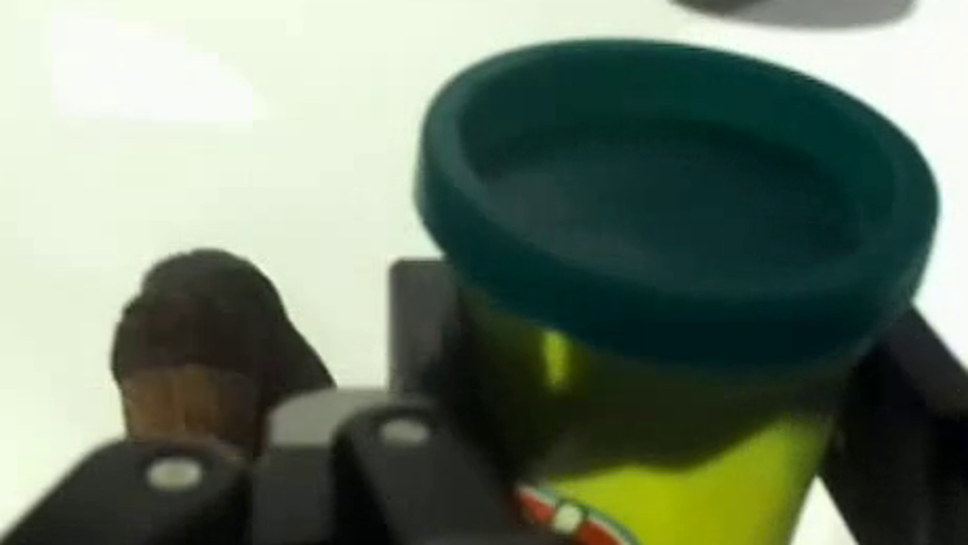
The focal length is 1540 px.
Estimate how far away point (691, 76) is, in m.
0.178
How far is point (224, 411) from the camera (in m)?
0.297
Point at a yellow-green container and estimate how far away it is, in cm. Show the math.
Position in the image: (676, 203)
Opposite edges: (430, 233), (834, 418)
Size in pixels = √((834 - 430)² + (418 - 233)²) = 444 px
Real size ≈ 4.3 cm
Depth = focal length × real size / size in pixels = 1540 × 4.3 / 444 = 14.9 cm
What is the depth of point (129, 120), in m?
0.301
